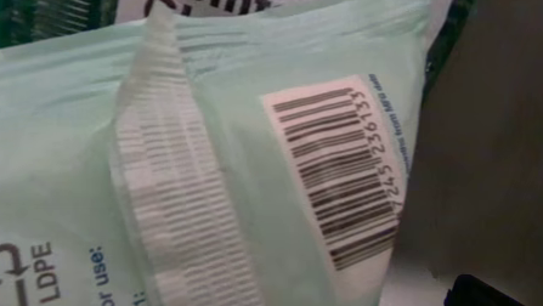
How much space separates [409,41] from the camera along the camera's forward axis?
0.267ft

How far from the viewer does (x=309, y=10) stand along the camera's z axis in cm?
7.8

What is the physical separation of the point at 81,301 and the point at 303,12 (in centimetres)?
6.4

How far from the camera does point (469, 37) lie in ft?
0.287

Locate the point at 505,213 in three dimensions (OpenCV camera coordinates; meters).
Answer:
(0.059, 0.015, 0.099)

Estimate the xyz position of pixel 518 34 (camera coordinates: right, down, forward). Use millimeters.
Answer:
(55, -26, 88)

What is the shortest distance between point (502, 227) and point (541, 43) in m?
0.045

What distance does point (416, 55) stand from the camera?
0.081m

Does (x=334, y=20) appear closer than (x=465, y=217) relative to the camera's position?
Yes

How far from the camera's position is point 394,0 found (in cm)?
8.2

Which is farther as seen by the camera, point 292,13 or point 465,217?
point 465,217

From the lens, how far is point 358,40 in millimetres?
79

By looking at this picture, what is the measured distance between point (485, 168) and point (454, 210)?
0.013 metres

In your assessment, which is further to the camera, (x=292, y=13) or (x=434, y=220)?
(x=434, y=220)

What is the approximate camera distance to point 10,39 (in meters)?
0.075

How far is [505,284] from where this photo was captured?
0.342 ft
